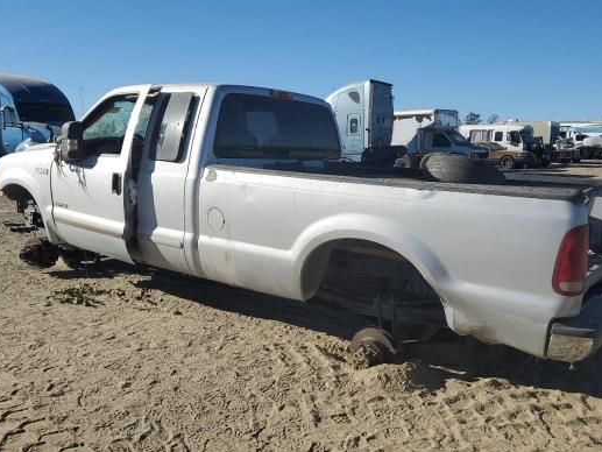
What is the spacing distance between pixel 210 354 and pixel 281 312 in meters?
1.09

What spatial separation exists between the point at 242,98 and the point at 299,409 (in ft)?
8.75

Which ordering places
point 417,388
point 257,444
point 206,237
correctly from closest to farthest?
1. point 257,444
2. point 417,388
3. point 206,237

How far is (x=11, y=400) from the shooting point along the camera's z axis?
3.39m

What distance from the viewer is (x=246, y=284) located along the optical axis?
164 inches

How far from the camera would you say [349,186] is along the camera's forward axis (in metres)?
3.46

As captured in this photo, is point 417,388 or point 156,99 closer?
point 417,388

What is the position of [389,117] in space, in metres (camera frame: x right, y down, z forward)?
(3.18, -3.91, 19.53)

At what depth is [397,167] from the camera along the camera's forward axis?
519cm

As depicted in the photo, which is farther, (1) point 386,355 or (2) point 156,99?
(2) point 156,99

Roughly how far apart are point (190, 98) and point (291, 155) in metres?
1.04

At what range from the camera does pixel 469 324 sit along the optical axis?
314 centimetres

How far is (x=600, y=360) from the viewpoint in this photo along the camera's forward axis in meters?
4.06

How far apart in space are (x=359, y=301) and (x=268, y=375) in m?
0.84

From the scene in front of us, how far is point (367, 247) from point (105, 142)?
3.34 metres

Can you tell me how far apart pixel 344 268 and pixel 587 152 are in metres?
42.9

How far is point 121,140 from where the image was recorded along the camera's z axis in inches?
216

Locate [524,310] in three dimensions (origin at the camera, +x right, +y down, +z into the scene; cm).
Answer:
(120, 45, 287)

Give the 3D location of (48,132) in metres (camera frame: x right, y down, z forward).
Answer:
(-7.04, -2.61, 15.68)

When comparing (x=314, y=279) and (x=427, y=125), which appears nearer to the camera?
(x=314, y=279)

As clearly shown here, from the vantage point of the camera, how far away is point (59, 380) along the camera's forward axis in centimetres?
365

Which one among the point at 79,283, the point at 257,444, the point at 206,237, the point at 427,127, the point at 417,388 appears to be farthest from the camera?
the point at 427,127

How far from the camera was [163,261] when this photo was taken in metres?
4.66
